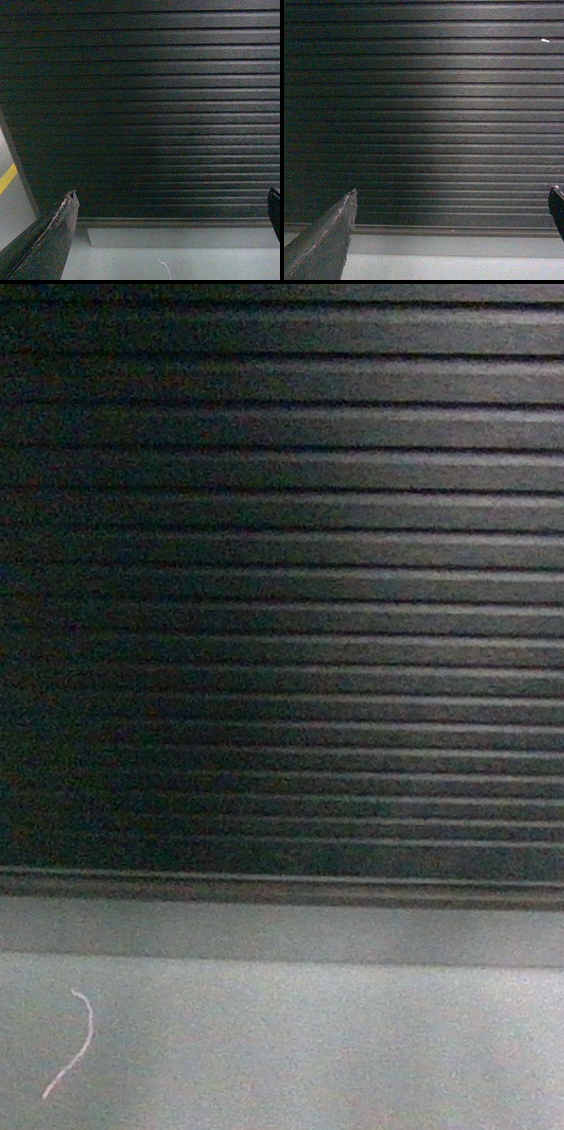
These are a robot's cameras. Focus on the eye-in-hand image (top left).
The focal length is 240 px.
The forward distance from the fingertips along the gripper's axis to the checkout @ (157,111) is 31 cm.
